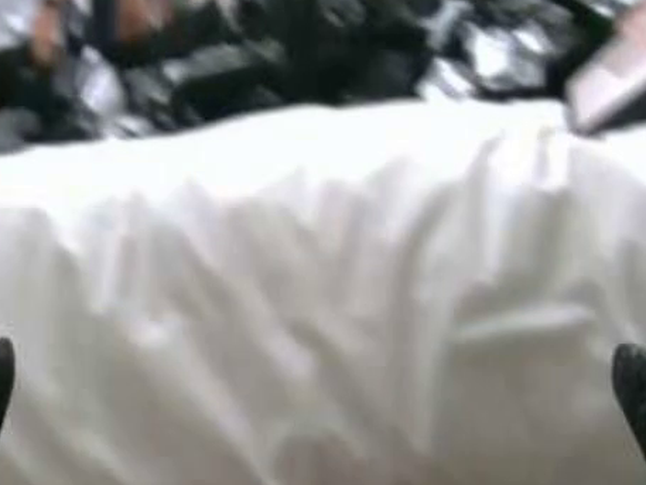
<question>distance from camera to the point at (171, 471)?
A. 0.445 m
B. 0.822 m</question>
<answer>A</answer>
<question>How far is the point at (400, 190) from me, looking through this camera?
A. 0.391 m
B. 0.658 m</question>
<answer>A</answer>
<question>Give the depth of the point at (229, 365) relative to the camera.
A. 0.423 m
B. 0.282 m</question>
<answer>A</answer>
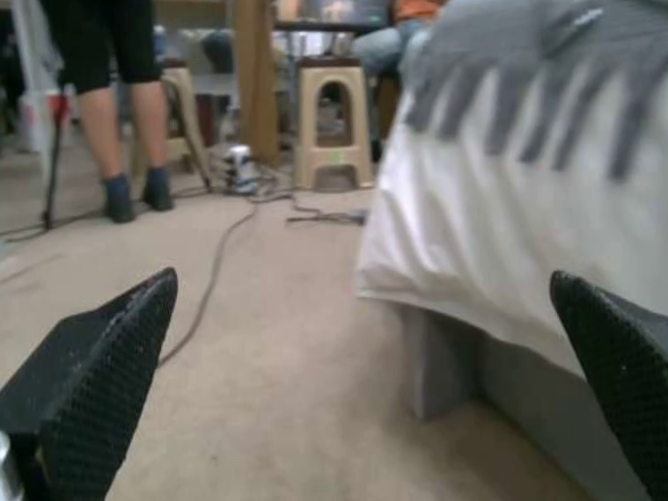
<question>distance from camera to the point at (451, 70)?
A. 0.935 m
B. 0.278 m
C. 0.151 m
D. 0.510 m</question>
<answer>D</answer>
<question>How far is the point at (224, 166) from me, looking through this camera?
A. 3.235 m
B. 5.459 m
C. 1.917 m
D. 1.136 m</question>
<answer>C</answer>
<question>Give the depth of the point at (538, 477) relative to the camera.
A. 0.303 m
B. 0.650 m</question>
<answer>B</answer>
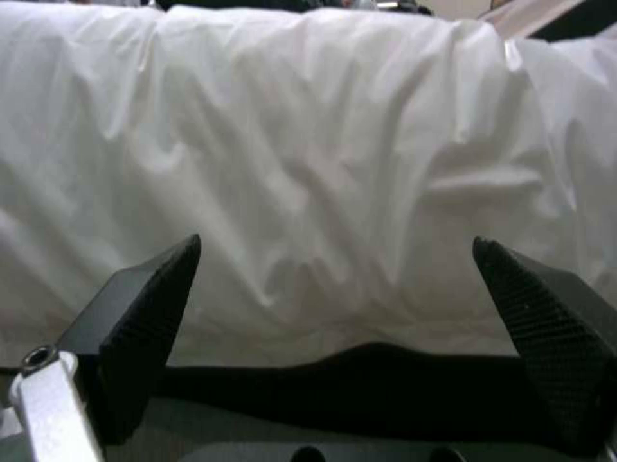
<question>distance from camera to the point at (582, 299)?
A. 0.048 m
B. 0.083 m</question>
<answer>B</answer>
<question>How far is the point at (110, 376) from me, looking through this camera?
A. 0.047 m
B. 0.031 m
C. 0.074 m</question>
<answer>C</answer>
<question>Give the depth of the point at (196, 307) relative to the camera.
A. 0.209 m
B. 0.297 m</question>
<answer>A</answer>
